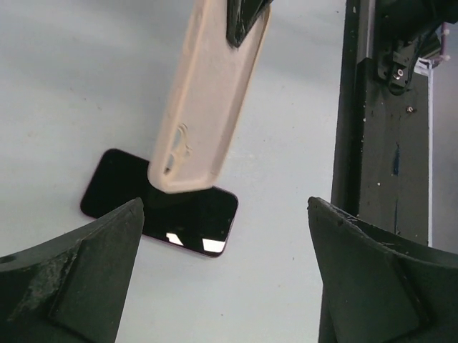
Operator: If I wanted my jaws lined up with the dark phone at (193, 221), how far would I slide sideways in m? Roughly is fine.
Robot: left by 0.04 meters
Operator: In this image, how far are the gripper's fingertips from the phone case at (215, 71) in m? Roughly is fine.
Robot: 0.10 meters
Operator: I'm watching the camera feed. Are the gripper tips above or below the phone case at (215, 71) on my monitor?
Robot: below
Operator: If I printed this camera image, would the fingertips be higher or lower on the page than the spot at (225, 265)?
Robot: higher
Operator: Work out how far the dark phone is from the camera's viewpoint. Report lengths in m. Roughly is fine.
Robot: 0.29 meters
